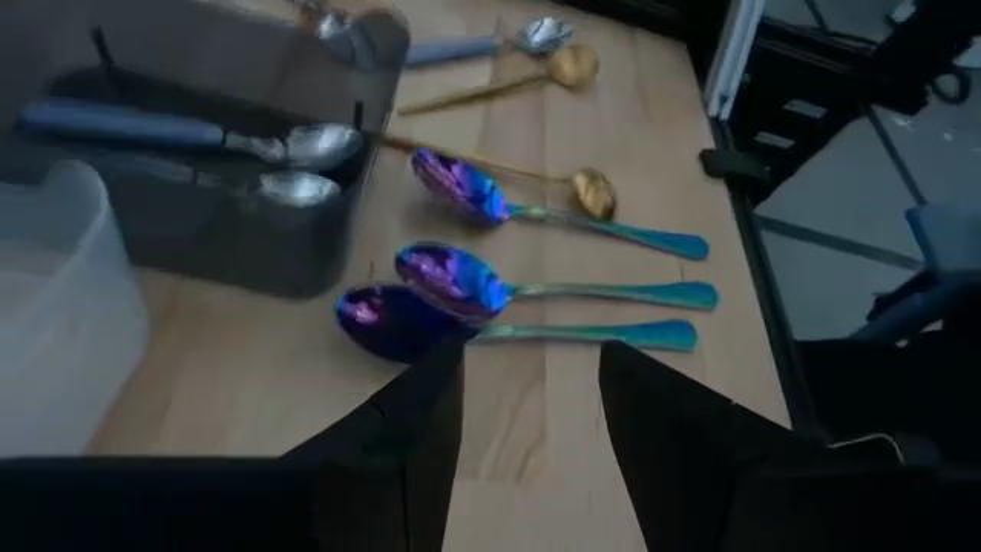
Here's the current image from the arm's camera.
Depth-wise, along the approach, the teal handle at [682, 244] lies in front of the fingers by 22.3cm.
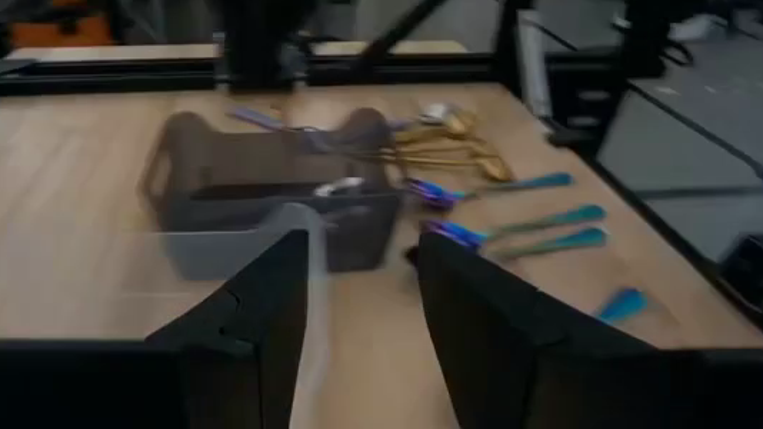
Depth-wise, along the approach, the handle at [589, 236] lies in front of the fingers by 27.5cm.
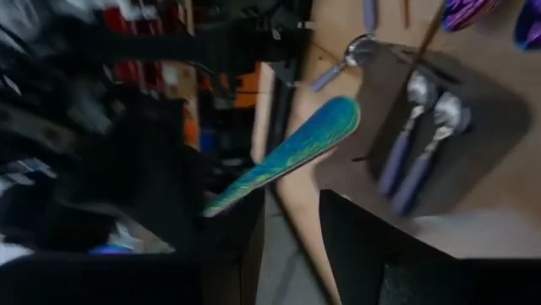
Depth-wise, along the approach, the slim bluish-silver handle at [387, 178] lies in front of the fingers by 21.1cm.
